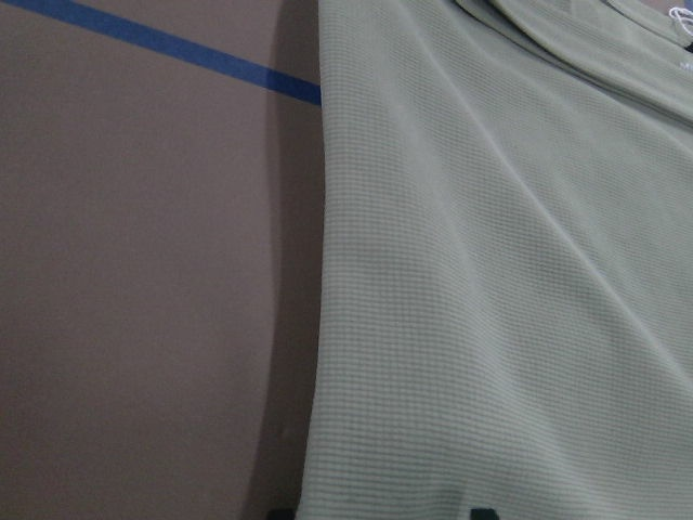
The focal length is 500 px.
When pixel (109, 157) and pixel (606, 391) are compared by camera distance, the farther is pixel (606, 391).
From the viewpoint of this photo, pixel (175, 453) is 15.0 centimeters away.
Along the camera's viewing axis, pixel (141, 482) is 14.5 centimeters out.
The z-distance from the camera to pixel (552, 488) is 16.6 centimeters.
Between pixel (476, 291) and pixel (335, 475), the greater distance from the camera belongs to pixel (476, 291).
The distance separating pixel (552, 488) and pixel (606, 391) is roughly 5.8 centimeters.
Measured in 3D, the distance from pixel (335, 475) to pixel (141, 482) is 5.6 centimeters.
